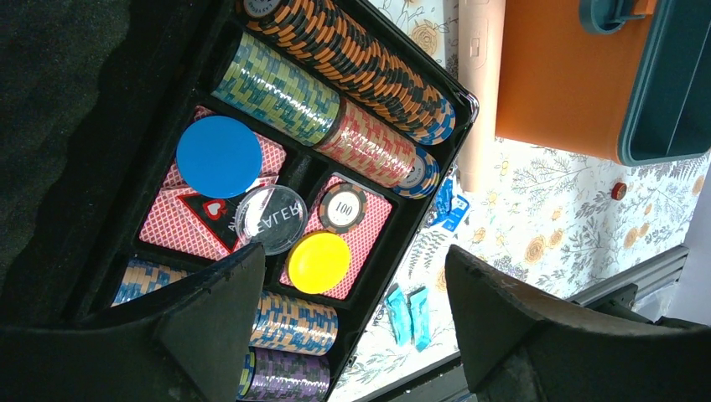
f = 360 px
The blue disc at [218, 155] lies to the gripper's left.
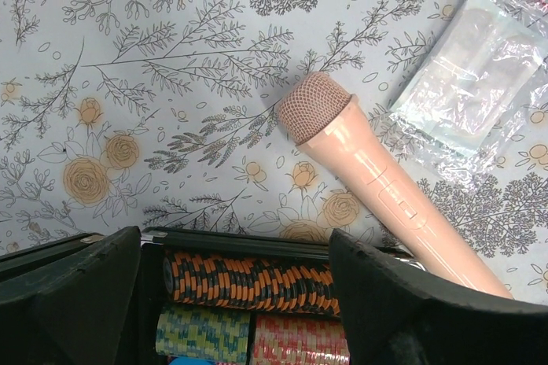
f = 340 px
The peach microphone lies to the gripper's right.
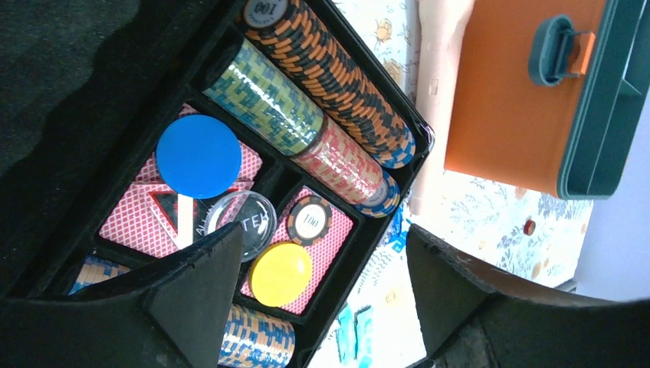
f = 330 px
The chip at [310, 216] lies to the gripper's left.
